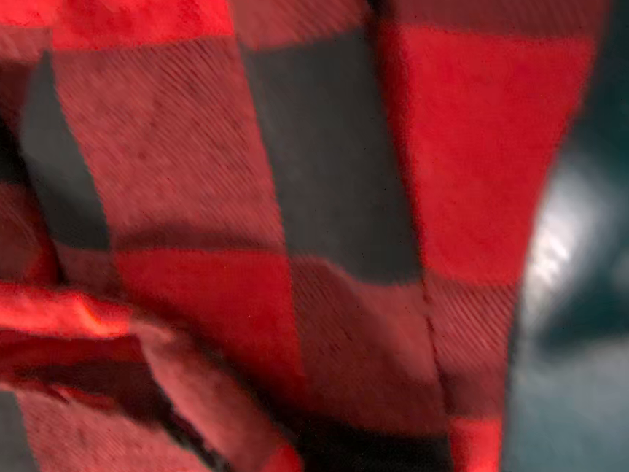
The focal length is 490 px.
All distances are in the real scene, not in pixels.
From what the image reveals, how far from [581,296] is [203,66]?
0.260 ft

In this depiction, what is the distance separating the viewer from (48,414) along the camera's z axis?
12.0cm

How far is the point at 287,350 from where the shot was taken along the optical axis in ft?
0.343

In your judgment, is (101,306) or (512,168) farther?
(101,306)

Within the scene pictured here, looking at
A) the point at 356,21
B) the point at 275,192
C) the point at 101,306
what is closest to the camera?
the point at 356,21

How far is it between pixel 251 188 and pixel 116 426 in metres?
0.065

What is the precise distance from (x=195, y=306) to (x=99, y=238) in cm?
2.6

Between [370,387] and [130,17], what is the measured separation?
79mm

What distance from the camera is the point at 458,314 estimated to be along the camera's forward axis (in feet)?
0.292

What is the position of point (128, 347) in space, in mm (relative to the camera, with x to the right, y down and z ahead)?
(-43, 25, 120)

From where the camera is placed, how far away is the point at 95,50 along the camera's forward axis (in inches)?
3.66

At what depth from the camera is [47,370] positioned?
0.393 ft

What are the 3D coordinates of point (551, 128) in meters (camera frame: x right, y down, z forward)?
(0.036, -0.016, 0.072)

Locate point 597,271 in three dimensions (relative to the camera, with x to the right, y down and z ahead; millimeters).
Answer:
(51, 6, 85)

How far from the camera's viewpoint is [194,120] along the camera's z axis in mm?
91

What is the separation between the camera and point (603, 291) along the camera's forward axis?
0.086 metres

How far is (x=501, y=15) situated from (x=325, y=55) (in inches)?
0.98

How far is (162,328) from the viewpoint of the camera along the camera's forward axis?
0.108 metres

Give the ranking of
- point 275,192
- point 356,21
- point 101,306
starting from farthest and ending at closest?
point 101,306 → point 275,192 → point 356,21

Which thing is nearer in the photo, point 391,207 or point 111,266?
point 391,207

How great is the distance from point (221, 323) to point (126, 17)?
0.192ft

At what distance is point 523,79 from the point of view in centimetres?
6.8

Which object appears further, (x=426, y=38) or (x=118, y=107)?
(x=118, y=107)
